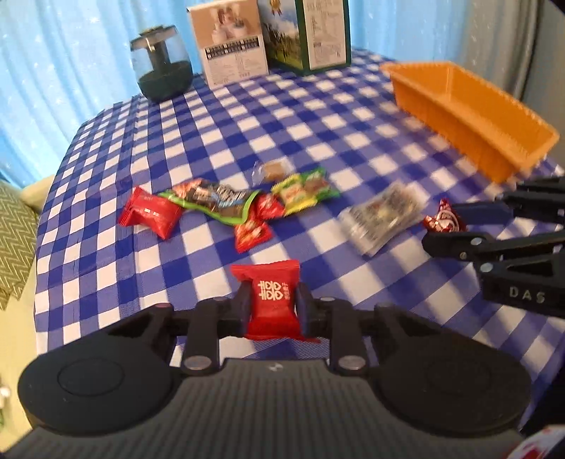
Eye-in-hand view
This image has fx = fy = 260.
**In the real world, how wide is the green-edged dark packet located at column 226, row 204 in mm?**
Best guess: 31 mm.

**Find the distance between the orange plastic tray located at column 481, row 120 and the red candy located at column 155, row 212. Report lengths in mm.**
approx 532 mm

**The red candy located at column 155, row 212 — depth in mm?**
About 248 mm.

